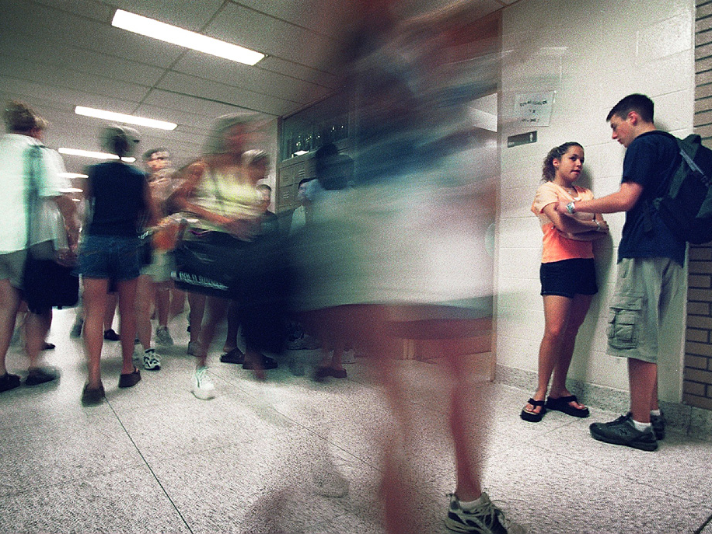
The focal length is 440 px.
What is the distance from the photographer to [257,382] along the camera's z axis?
293 centimetres

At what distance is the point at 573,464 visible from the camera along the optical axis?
6.00 ft

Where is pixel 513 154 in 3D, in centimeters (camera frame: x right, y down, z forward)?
(112, -80, 309)

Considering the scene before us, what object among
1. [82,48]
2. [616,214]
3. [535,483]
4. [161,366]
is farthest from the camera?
[82,48]

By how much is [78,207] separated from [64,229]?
175 millimetres

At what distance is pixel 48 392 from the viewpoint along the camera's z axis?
2687mm

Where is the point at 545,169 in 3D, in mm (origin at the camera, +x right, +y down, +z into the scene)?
(1152, -591, 2632)

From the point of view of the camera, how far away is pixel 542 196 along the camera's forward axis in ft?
7.88

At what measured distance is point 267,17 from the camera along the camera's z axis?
4037 mm

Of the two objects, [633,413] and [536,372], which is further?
[536,372]

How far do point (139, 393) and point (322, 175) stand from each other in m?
2.28

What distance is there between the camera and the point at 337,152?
42.3 inches

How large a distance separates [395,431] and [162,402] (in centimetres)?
180

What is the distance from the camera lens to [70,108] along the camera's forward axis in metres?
6.53

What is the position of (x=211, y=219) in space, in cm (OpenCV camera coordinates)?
(-59, -19, 180)

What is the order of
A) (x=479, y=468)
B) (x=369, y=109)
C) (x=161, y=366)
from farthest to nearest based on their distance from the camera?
(x=161, y=366) > (x=479, y=468) > (x=369, y=109)

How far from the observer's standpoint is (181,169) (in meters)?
2.07

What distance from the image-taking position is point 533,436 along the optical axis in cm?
213

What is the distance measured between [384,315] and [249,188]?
44.8 inches

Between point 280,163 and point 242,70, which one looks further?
point 280,163

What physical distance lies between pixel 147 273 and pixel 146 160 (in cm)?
98

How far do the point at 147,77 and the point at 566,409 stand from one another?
18.7 ft

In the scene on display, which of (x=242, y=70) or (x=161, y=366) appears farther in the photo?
(x=242, y=70)
